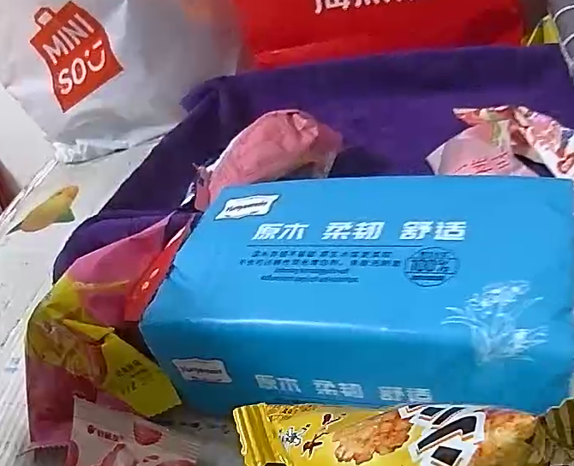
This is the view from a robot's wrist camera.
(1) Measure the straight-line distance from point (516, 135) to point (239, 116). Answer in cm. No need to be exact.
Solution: 23 centimetres.
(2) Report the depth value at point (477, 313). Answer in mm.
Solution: 141 millimetres.
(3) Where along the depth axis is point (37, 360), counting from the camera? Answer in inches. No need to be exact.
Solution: 9 inches.
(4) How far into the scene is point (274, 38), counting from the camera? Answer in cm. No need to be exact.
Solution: 43 centimetres.
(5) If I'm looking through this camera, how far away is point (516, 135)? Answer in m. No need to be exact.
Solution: 0.28 metres.
